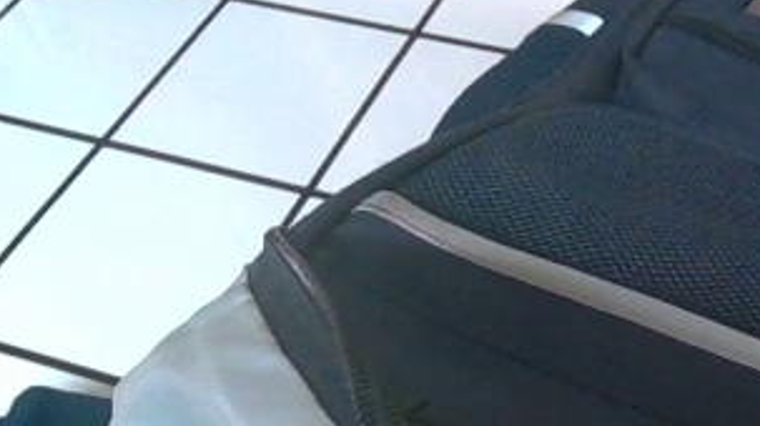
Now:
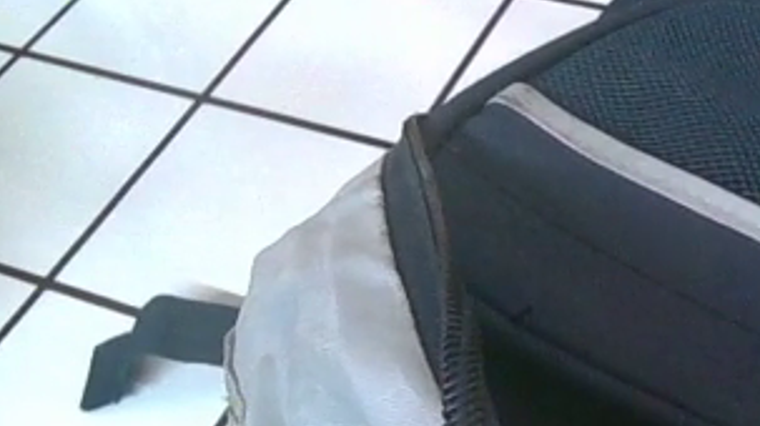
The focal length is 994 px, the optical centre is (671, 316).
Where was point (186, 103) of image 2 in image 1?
[86, 147]
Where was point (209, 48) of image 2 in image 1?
[109, 93]
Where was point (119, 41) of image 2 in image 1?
[15, 85]
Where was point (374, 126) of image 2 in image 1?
[280, 170]
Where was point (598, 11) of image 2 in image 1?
[495, 53]
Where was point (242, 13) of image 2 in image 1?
[143, 57]
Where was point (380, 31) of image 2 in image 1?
[281, 74]
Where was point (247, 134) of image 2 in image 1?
[149, 177]
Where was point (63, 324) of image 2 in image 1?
out of view
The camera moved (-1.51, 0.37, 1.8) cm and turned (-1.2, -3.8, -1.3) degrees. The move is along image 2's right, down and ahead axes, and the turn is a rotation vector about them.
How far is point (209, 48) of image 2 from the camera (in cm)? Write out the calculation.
Same point in image 1: (109, 93)
Lens distortion: small
With the camera's turn undone = (109, 93) rotated by (1.2, 3.8, 1.3) degrees = (196, 67)
Parallax in y = 67 - 48 = 19 px
Pixels from centre = 67 - 316 = -249 px
Depth = (focal length * move down - pixels from centre * move ahead) / parallax = (994 * 0.37 - (-249) * 1.8) / 19 = (367.78 - (-448.2)) / 19 = 815.98 / 19 = 42.9 cm
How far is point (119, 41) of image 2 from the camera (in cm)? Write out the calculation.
Same point in image 1: (15, 85)
Lens distortion: too large to triangulate
Depth: about 43.6 cm
